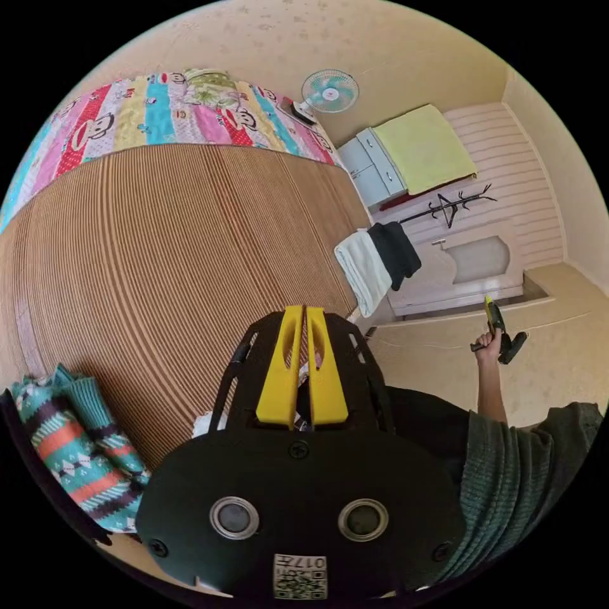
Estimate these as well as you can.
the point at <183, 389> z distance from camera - 13.0 inches.
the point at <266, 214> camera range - 21.2 inches.
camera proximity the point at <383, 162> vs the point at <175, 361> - The point at <175, 361>.
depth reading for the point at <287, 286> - 22.3 inches.
